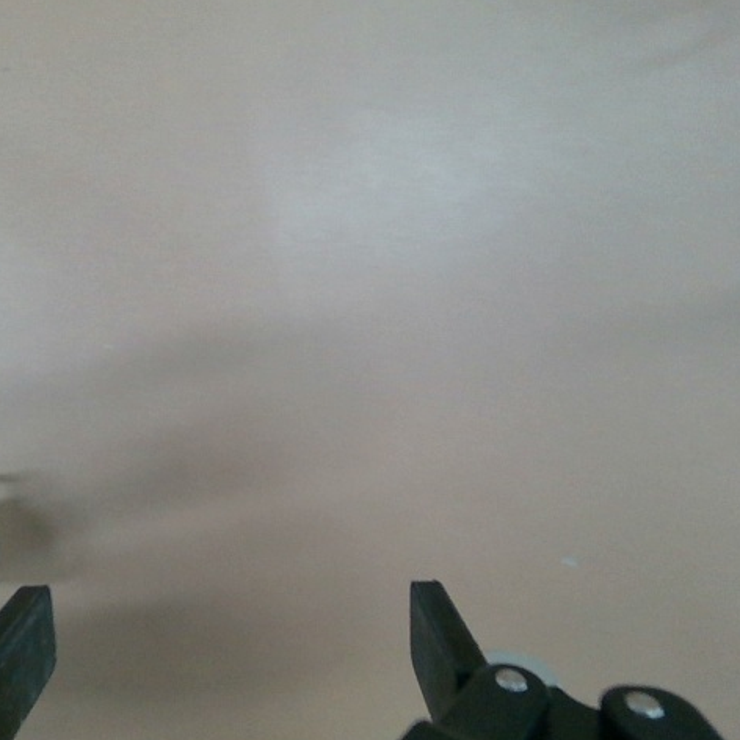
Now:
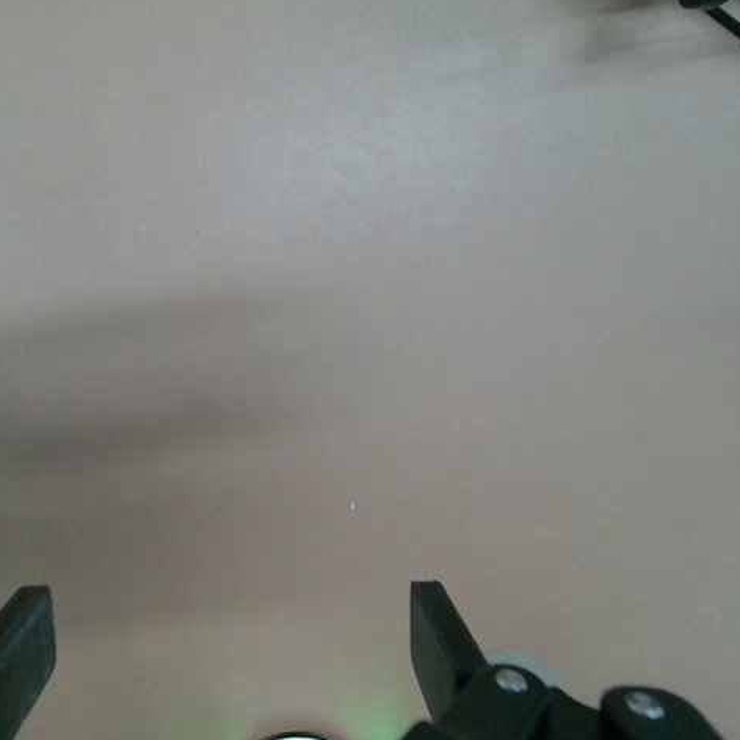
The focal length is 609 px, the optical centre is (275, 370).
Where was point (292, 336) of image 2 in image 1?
[489, 375]
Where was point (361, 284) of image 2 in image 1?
[566, 309]
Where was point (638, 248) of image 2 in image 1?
out of view
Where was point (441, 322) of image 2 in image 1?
[662, 343]
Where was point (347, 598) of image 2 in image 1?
[566, 675]
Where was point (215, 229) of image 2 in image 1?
[396, 263]
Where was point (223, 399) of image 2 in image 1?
[412, 454]
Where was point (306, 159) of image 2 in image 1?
[496, 174]
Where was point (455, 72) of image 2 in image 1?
[663, 58]
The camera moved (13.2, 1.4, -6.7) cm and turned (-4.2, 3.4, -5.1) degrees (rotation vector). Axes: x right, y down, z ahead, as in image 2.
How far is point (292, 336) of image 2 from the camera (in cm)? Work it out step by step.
Same point in image 1: (489, 375)
Lens distortion: small
Without the rotation = (489, 375) rotated by (4.2, -3.4, 5.1) degrees = (450, 348)
Shift in x = 450 - 292 = 158 px
Pixels from centre = 450 - 275 = 175 px
Depth = (focal length · move right - pixels from centre · move ahead) / shift = (609 · 13.2 - 175 · (-6.7)) / 158 = (8038.8 - (-1172.5)) / 158 = 9211.3 / 158 = 58.3 cm
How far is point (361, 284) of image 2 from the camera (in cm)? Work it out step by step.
Same point in image 1: (566, 309)
Lens distortion: small
Without the rotation = (566, 309) rotated by (4.2, -3.4, 5.1) degrees = (531, 290)
Shift in x = 531 - 361 = 170 px
Pixels from centre = 531 - 275 = 256 px
Depth = (focal length · move right - pixels from centre · move ahead) / shift = (609 · 13.2 - 256 · (-6.7)) / 170 = (8038.8 - (-1715.2)) / 170 = 9754 / 170 = 57.4 cm
